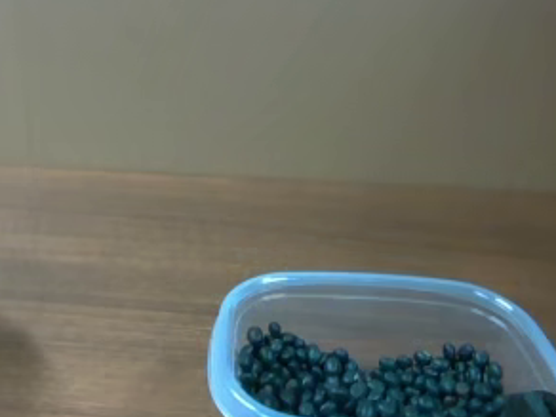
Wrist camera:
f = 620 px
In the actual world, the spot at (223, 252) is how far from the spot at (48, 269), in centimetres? The vector from the spot at (223, 252) to the spot at (48, 269) has a length of 13.8 centimetres.
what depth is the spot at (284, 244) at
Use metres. The spot at (284, 244) lies at roughly 0.521 metres from the camera.
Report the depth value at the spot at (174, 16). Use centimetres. The distance from the camera to the spot at (174, 16) is 56.2 centimetres.
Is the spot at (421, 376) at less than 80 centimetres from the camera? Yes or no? Yes.
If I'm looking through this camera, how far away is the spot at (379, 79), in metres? Relative to the camera, the spot at (379, 79) sits at a depth of 0.599 metres.
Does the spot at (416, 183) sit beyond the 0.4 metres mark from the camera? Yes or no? Yes.
